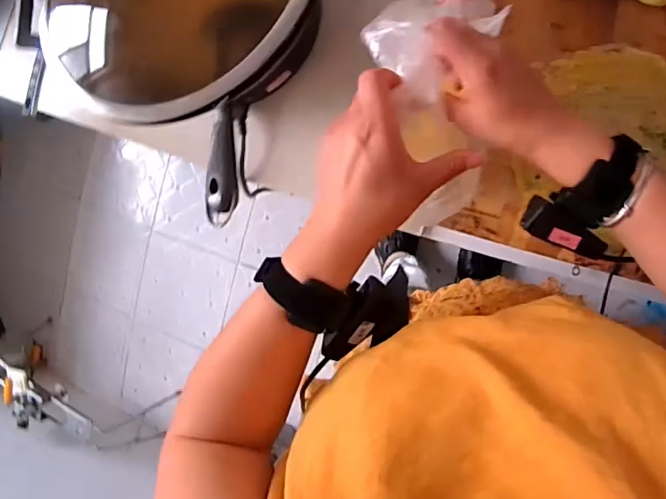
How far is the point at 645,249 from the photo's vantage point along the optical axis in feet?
1.148

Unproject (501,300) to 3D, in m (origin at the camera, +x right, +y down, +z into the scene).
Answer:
(0.147, 0.047, 0.438)

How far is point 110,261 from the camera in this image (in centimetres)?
154.5

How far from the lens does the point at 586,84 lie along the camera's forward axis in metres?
0.560

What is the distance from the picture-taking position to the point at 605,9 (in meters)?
0.556

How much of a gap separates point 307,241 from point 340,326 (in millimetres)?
74

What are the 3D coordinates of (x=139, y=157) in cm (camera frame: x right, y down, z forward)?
(-61.8, -27.2, 154.1)

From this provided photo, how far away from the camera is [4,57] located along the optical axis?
81.4 centimetres

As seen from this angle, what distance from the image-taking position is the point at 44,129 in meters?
1.498

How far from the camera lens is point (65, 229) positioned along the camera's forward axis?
1578 mm

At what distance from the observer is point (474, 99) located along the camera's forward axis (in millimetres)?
341

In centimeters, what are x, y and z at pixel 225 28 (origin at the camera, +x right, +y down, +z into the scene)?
(-11.3, -21.9, 48.1)

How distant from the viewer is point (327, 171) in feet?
1.203
